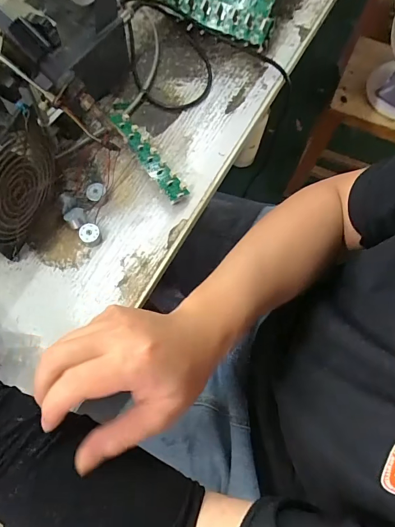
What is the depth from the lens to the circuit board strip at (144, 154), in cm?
43.4
